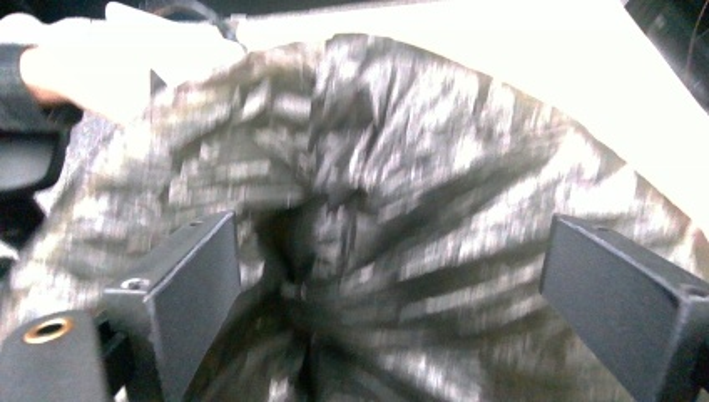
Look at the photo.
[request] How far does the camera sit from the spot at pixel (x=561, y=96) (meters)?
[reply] 0.409 m
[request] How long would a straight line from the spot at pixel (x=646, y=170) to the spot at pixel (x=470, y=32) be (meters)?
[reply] 0.249 m
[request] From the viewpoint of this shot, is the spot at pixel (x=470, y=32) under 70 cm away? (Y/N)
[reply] Y
